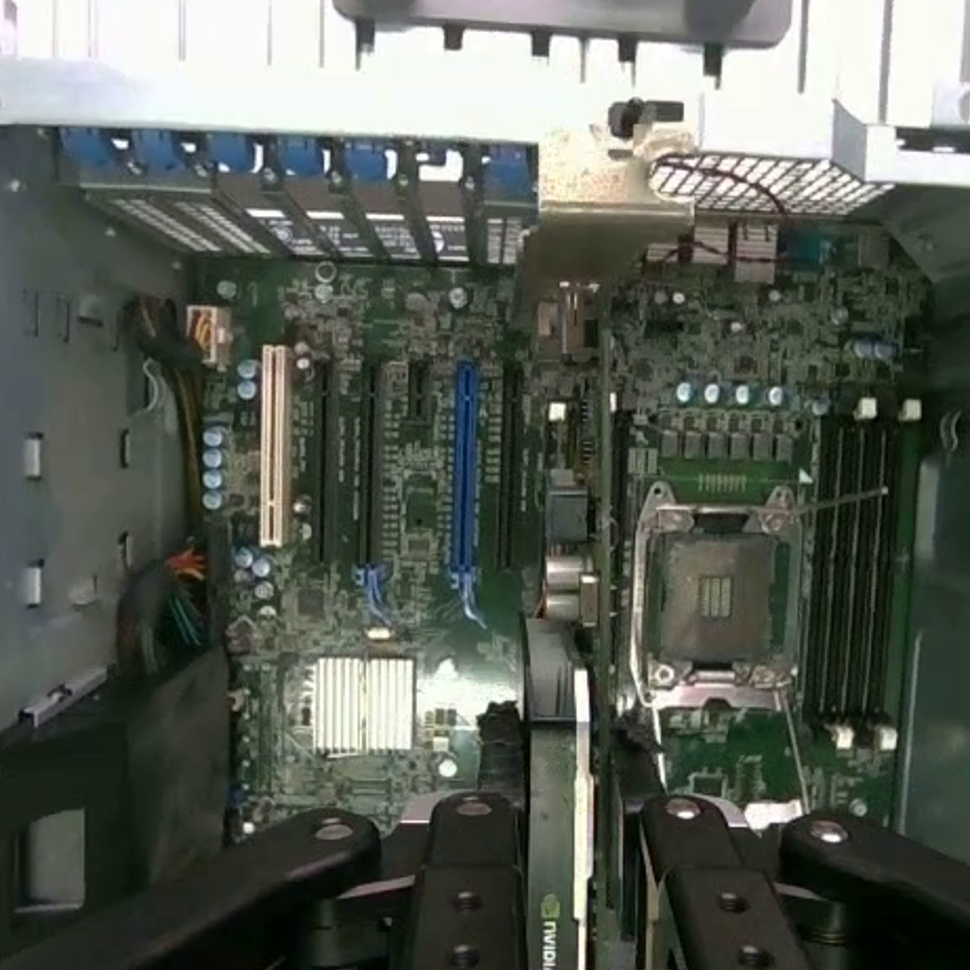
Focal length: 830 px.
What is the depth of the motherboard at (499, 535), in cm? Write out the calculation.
Physical size ≈ 31.0 cm
Edge pixels: (222, 544), (912, 524)
Size in the image = √((912 − 222)² + (544 − 524)²) = 690 px
Distance = focal length × physical size / size in the image = 830 × 31.0 / 690 = 37.3 cm
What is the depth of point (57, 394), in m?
0.257
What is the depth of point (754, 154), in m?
0.216
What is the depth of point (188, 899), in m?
0.084
